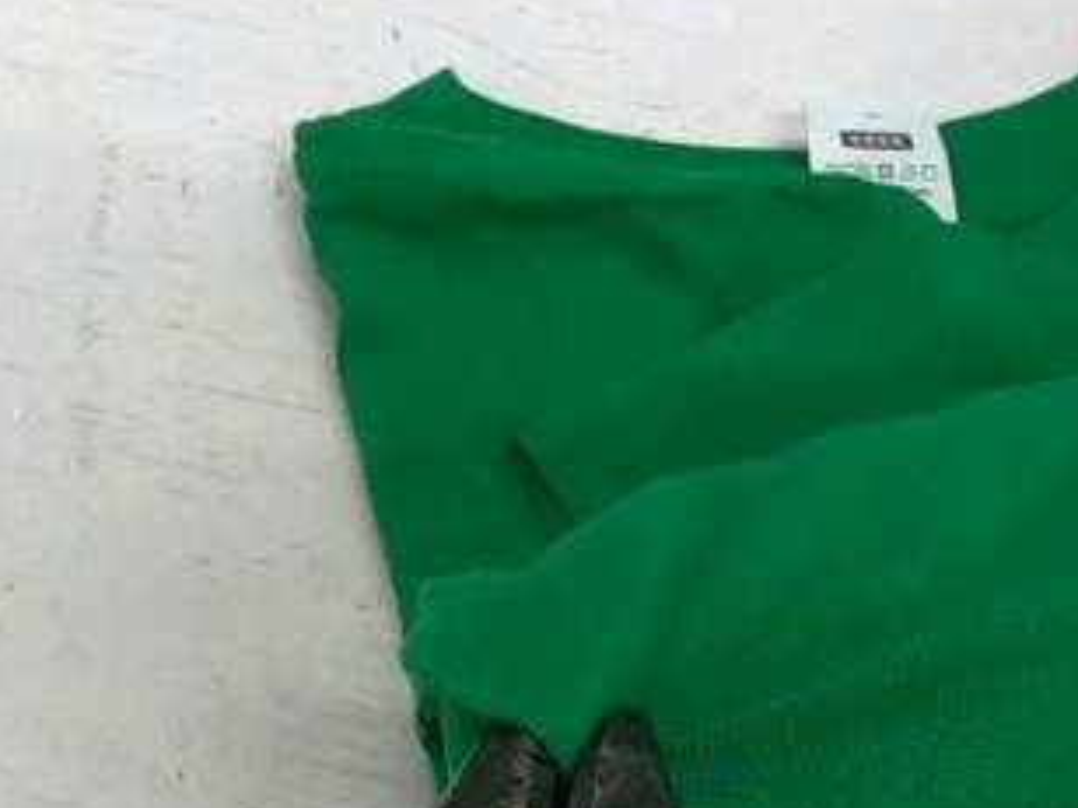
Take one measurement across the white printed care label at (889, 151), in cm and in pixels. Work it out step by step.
Physical size ~ 3.0 cm
Opposite edges: (811, 121), (951, 175)
Size in pixels = sqrt((951 - 811)**2 + (175 - 121)**2) = 150 px
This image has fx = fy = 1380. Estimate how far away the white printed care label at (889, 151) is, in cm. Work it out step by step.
Distance from the camera = focal length * physical size / size in pixels = 1380 * 3.0 / 150 = 27.6 cm
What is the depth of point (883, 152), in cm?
27.8
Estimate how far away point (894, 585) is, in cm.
15.2
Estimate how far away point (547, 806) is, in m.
0.112
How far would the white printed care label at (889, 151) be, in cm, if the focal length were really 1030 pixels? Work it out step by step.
Distance from the camera = focal length * physical size / size in pixels = 1030 * 3.0 / 150 = 20.6 cm
